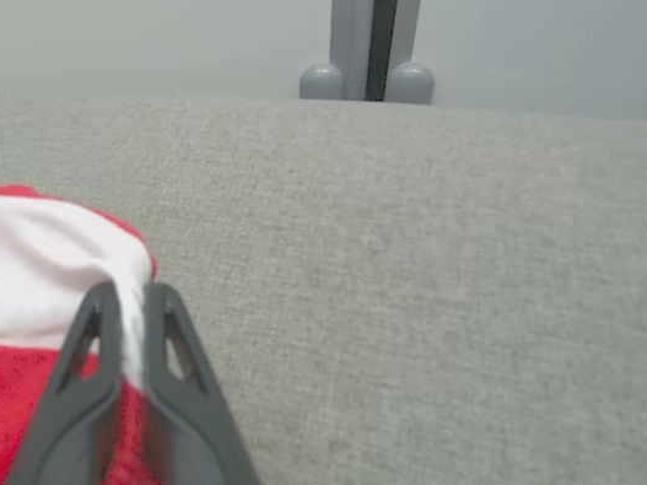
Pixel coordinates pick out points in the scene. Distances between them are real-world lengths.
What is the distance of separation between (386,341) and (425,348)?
10 mm

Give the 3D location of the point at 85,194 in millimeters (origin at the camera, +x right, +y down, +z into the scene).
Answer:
(-94, -20, 231)

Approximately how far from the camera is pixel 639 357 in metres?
0.185

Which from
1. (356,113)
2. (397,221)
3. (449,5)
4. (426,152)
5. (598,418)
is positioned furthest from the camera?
(449,5)

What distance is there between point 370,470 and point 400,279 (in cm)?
6.9

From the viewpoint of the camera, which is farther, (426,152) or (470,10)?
(470,10)

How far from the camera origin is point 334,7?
0.560 m

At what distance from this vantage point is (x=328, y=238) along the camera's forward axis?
0.218 metres

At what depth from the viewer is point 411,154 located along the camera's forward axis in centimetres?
27.1

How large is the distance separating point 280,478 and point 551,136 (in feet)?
0.666

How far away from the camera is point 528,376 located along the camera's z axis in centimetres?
17.7

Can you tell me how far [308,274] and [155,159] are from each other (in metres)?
0.100

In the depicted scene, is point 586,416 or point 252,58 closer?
point 586,416

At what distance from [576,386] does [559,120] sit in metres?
0.173

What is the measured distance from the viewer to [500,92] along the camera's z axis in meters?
0.605

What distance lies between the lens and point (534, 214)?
23.5 centimetres

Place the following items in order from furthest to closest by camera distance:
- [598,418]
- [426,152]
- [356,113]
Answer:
[356,113] → [426,152] → [598,418]

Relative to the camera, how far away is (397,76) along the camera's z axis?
0.594m

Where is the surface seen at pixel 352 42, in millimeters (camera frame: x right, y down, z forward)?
(23, -181, 583)

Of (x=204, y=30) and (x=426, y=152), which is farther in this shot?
(x=204, y=30)

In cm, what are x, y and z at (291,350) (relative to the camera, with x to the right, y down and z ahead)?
(-0.9, 3.1, 17.7)

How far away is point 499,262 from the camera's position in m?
0.213

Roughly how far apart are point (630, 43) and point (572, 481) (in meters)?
0.494
